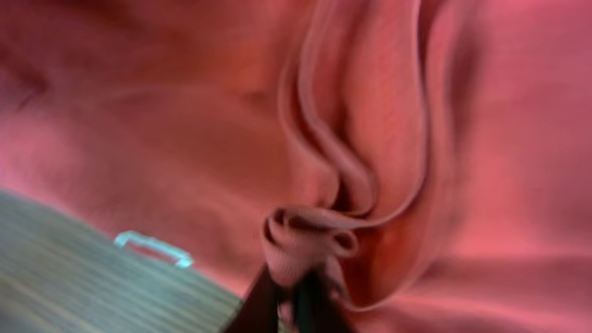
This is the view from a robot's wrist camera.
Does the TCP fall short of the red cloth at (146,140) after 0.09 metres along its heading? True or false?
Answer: false
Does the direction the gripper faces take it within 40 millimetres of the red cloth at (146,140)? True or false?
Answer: false
